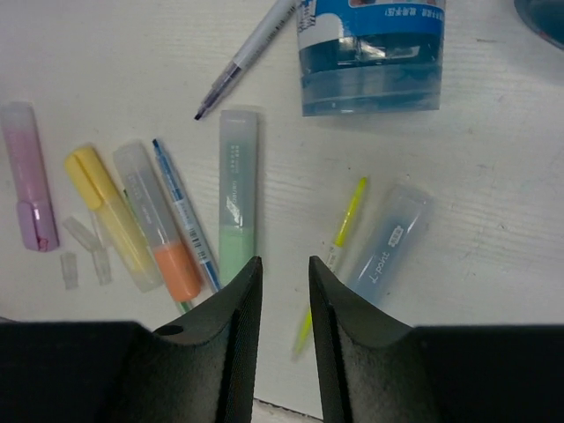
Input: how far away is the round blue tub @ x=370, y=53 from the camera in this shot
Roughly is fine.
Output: Depth: 0.13 m.
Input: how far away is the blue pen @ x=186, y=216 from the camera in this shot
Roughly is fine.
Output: Depth: 0.24 m.
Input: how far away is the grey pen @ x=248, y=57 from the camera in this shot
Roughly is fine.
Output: Depth: 0.20 m.
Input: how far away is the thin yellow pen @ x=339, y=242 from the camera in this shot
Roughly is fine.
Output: Depth: 0.22 m.
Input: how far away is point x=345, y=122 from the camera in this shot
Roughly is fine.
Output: Depth: 0.20 m.
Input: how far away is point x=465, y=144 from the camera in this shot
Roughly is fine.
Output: Depth: 0.19 m.
